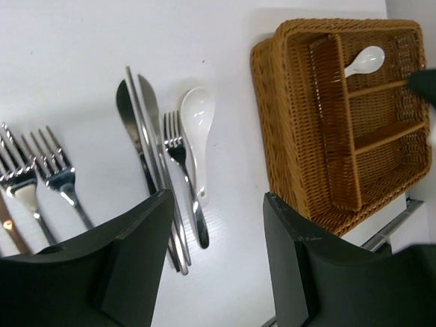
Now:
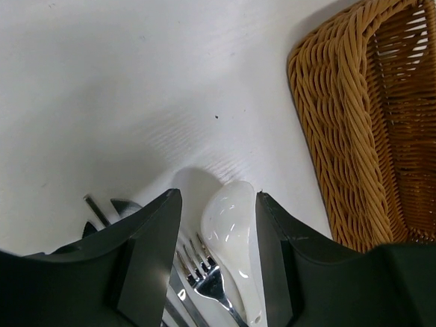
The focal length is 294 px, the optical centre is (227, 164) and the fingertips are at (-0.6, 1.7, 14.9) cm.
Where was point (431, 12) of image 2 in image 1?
[337, 43]
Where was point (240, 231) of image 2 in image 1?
[203, 125]
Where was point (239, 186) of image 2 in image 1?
[207, 96]
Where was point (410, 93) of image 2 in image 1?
[329, 97]
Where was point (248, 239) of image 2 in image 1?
[207, 133]
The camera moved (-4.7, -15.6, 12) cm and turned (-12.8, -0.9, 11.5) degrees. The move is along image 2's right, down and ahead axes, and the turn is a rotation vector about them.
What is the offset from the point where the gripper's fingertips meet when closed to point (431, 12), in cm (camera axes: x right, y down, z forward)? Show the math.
Match in image 1: (337, 43)
Lens distortion: small
With the camera's turn undone = (337, 43) rotated by (12.8, 0.9, -11.5) degrees = (321, -68)
Shift in x = 321 - 431 = -110 px
Pixels from centre = 321 - 227 = 94 px
Depth = (focal length * move right - pixels from centre * move ahead) / shift = (294 * (-4.7) - 94 * 12) / (-110) = (-1381.8 - 1128) / (-110) = -2509.8 / (-110) = 22.8 cm
Right of the camera ~ 16.0 cm
Down from the camera ~ -12.0 cm
From the fingertips = (right, down, depth) - fingertips = (16.0, -12.0, 22.8) - (-0.6, 1.7, 14.9) = (16.6, -13.7, 7.9) cm
Between the fingers? no
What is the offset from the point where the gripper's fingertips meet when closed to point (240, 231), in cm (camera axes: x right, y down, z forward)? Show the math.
Match in image 1: (203, 125)
Lens distortion: small
With the camera's turn undone = (203, 125) rotated by (12.8, 0.9, -11.5) degrees = (192, 61)
Shift in y = 61 - 231 = -170 px
Pixels from centre = 61 - 164 = -103 px
Depth = (focal length * move down - pixels from centre * move ahead) / shift = (294 * (-15.6) - (-103) * 12) / (-170) = (-4586.4 - (-1236)) / (-170) = -3350.4 / (-170) = 19.7 cm
Right of the camera = (x - centre x) * depth / focal length = (240 - 227) * 19.7 / 294 = 0.9 cm
Down from the camera = (y - centre y) * depth / focal length = (231 - 164) * 19.7 / 294 = 4.5 cm
From the fingertips = (right, down, depth) - fingertips = (0.9, 4.5, 19.7) - (-0.6, 1.7, 14.9) = (1.5, 2.8, 4.8) cm
Between the fingers? no
